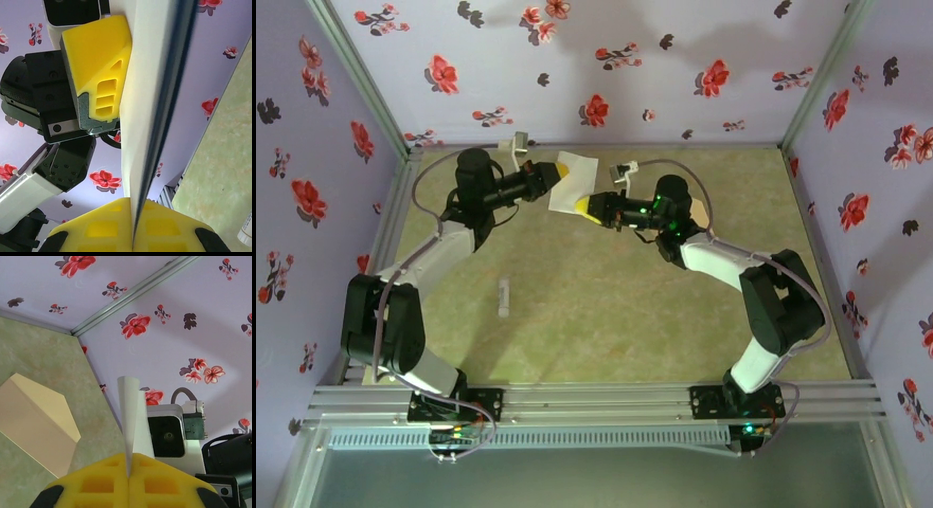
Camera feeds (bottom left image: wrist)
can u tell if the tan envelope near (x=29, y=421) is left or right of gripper left
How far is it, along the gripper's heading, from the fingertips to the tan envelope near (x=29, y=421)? 26.7 cm
